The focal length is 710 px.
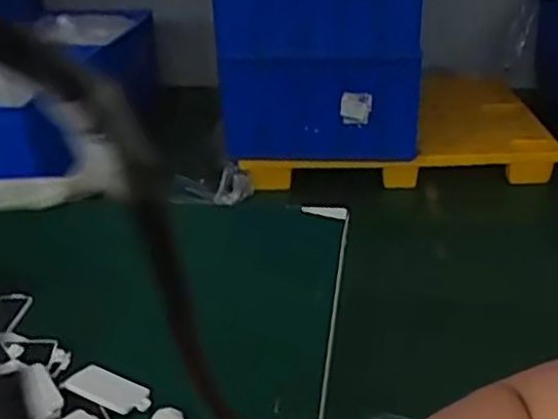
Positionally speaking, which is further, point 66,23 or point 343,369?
point 66,23

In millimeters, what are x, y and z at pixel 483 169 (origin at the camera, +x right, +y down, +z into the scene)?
(678, -132, 2315)

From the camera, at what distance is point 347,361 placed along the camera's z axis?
6.296ft

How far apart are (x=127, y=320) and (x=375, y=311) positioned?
3.129 feet

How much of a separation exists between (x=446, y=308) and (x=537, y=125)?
99.8cm

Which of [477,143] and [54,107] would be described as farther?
[477,143]

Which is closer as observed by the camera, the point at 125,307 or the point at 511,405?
the point at 511,405

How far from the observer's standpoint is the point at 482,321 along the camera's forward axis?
75.13 inches

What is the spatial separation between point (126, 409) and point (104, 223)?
500 mm

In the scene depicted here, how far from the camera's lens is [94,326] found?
107.3 cm

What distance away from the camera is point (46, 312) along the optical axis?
3.474 feet

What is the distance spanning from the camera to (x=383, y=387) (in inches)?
78.26

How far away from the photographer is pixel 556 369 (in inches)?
13.57

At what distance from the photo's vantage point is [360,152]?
7.395ft

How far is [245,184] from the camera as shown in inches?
88.80

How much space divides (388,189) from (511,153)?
0.44m

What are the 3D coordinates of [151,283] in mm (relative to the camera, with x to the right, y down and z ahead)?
(-183, 106, 1027)

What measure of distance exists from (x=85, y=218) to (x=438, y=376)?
4.485 feet

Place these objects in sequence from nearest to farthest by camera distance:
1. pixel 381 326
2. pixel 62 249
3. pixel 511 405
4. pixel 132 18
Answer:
pixel 511 405, pixel 62 249, pixel 381 326, pixel 132 18

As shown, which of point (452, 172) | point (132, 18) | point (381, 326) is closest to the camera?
point (381, 326)

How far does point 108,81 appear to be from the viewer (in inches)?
84.27

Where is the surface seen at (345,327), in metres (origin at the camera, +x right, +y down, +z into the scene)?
(0.177, 0.313, 1.872)
